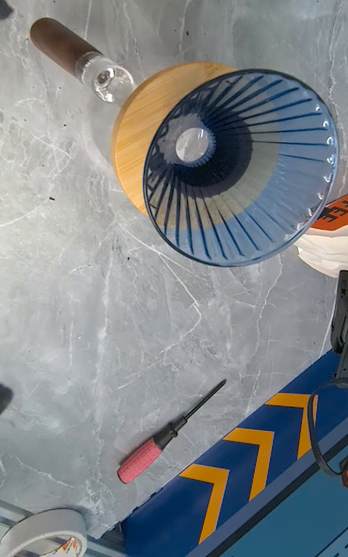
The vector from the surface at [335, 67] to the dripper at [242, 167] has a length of 0.219 metres.
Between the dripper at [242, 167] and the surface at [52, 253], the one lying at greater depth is the surface at [52, 253].
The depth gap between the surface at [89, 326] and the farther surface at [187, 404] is 0.110 metres.
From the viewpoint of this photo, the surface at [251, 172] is 0.210 metres away.
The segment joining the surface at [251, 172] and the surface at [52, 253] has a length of 0.202 metres.
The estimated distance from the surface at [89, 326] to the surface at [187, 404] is 0.183 metres.
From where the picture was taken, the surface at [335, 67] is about 0.330 metres away.
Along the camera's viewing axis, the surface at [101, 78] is 0.183 metres out.
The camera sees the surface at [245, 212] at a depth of 0.206 metres.
